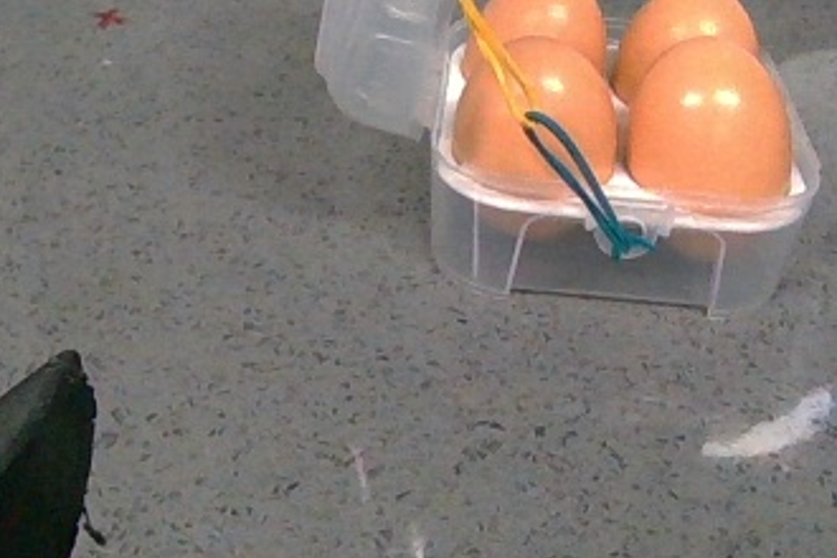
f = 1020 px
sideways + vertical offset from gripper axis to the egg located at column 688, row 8 Shift 2.7 in to the right and 1.3 in down.
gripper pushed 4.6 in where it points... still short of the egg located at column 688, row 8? Yes
